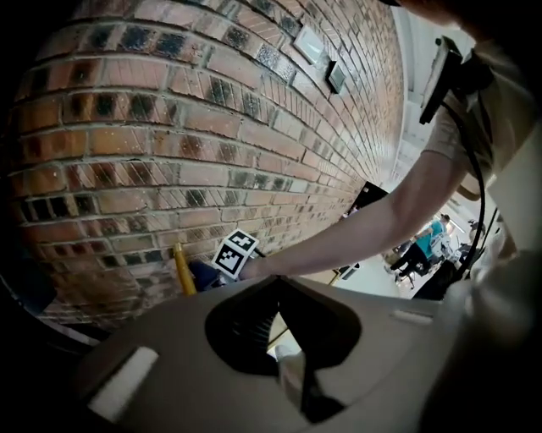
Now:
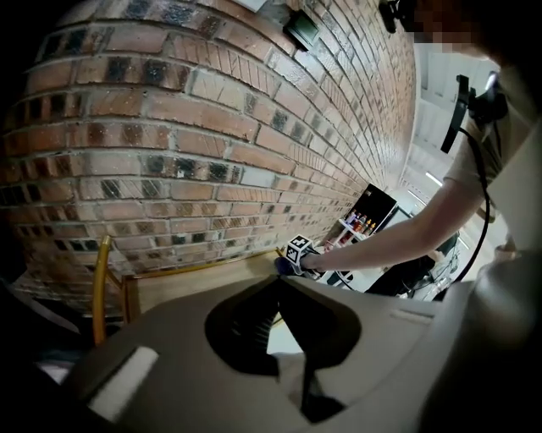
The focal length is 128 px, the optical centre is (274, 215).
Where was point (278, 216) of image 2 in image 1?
[304, 215]
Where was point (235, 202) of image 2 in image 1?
[282, 205]
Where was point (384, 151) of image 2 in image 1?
[378, 153]
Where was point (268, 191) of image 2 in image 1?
[302, 195]
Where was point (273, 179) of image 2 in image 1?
[307, 186]
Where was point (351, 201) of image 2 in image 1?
[352, 198]
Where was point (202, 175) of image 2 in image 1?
[269, 186]
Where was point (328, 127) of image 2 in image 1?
[341, 144]
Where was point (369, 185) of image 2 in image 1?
[366, 183]
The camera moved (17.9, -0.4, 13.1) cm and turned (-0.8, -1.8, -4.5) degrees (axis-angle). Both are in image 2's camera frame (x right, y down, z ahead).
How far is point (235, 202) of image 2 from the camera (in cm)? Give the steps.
In image 1: (282, 205)
Lens distortion: small
Without the rotation = (282, 205) rotated by (0.8, 1.8, 4.5) degrees = (287, 204)
Parallax in x = 287 - 235 = 52 px
Pixels from centre = 287 - 274 = 13 px
Depth = (focal length * move right - pixels from centre * move ahead) / parallax = (128 * 17.9 - 13 * 13.1) / 52 = (2291.2 - 170.3) / 52 = 2120.9 / 52 = 40.8 cm
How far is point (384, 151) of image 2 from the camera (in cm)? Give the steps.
In image 1: (378, 153)
Lens distortion: too large to triangulate
Estimated depth: about 90.1 cm
